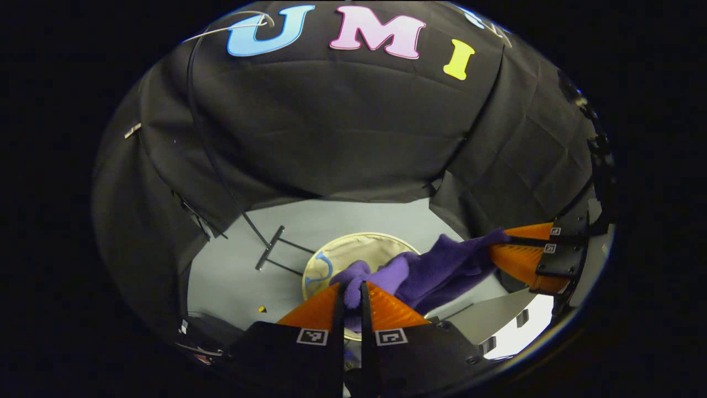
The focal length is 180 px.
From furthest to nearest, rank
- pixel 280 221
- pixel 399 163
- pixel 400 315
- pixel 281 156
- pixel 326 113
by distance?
1. pixel 280 221
2. pixel 399 163
3. pixel 281 156
4. pixel 326 113
5. pixel 400 315

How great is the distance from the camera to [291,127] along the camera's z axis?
549 millimetres

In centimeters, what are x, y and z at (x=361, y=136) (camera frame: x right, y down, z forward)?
(3.2, -28.9, 65.2)

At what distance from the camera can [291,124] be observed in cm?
53.7

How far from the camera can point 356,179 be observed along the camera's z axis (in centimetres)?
85.0

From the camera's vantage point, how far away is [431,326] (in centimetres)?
6.1

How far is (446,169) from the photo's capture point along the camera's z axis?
94.4 cm

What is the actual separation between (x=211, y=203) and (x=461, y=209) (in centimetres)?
156.9

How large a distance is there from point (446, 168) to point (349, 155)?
614mm

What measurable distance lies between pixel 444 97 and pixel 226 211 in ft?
4.39

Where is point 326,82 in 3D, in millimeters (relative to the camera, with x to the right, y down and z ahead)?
(-85, -420, 429)

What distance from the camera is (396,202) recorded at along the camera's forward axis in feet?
3.52

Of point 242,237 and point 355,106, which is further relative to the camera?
point 242,237

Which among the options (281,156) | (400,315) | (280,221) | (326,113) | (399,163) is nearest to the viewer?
(400,315)

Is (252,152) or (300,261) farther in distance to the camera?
(300,261)

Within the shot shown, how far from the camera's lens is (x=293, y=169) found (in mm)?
717

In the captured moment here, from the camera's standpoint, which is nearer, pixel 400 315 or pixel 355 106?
pixel 400 315

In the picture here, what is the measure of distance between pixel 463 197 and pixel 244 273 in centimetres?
144.2

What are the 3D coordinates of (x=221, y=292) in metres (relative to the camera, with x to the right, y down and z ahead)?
(-0.800, 0.622, 0.705)

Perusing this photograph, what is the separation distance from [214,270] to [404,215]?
1281 millimetres

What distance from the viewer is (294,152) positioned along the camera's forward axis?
0.65 meters

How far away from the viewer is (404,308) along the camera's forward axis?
92 mm

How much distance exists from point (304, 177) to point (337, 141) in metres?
0.24
